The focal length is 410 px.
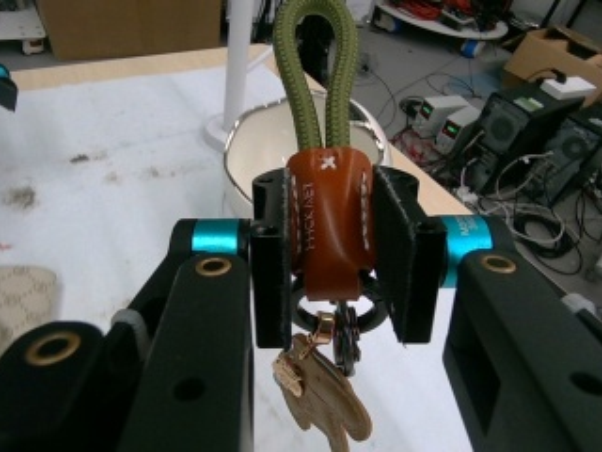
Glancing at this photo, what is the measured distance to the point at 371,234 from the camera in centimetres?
10.8

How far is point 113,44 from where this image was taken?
179.7 centimetres

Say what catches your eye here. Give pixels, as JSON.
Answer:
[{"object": "small tan charm", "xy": [320, 396]}]

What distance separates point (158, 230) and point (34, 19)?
198.3 centimetres

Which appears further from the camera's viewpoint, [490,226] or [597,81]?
[597,81]

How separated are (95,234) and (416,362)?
0.902 ft

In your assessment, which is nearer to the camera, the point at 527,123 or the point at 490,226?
the point at 490,226

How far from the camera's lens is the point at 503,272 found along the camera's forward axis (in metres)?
0.072

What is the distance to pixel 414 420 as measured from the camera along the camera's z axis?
27.4 cm

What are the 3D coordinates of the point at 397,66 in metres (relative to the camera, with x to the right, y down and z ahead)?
(0.560, -0.920, 2.359)

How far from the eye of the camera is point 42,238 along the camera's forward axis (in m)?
0.323

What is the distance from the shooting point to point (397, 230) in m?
0.090

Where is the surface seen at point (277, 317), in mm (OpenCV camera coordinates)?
(-5, 20, 90)

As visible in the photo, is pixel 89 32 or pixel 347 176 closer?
pixel 347 176

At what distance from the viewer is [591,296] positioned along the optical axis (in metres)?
1.317

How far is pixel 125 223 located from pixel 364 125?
21.5 cm

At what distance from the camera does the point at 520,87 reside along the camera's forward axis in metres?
1.492

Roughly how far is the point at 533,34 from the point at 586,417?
2.776 meters
